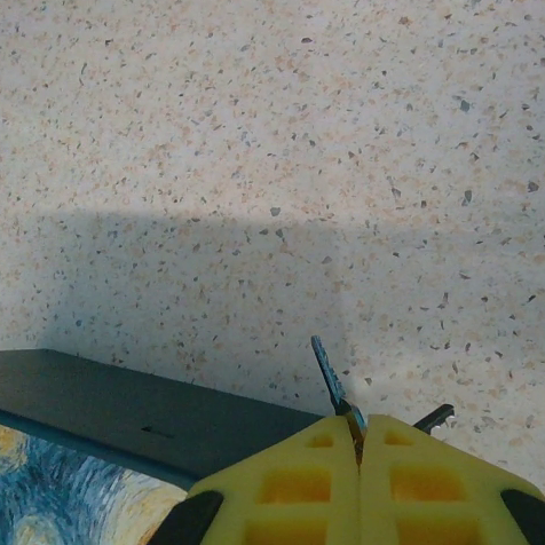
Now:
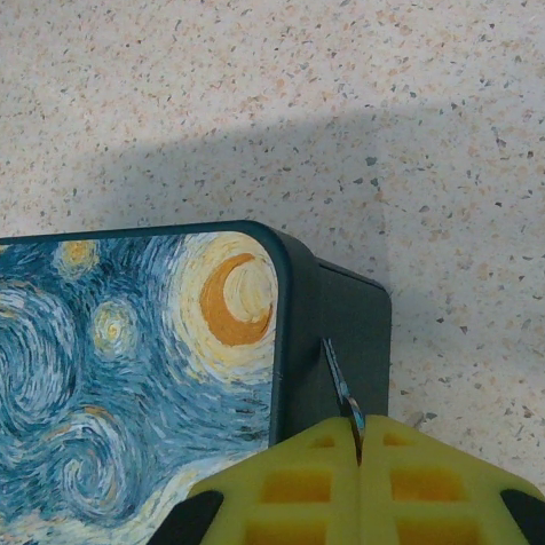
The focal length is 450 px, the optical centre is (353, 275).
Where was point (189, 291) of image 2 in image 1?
moved
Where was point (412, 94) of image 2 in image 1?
[312, 142]
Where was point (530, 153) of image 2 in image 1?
[424, 203]
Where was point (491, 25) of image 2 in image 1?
[383, 73]
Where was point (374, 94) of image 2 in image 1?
[276, 142]
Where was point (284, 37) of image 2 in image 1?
[188, 82]
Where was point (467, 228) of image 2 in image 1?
[368, 279]
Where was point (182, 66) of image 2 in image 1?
[90, 112]
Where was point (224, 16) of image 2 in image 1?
[129, 59]
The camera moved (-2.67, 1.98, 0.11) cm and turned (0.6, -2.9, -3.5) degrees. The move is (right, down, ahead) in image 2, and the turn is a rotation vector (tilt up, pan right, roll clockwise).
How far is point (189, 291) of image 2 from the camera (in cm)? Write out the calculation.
In image 1: it moved, so can't triangulate
Depth by eye ≈ 10.1 cm
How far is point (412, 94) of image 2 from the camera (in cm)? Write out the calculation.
In image 1: (312, 142)
Lens distortion: small
With the camera's turn undone = (312, 142) rotated by (-0.6, 2.9, 3.5) degrees = (343, 146)
Parallax in x = 343 − 412 = -69 px
Pixels from centre = 343 − 353 = -10 px
Depth = (focal length × move right − pixels from centre × move ahead) ÷ parallax = (450 × (-2.67) − (-10) × 0.11) ÷ (-69) = (-1201.5 − (-1.1)) ÷ (-69) = -1200.4 ÷ (-69) = 17.4 cm
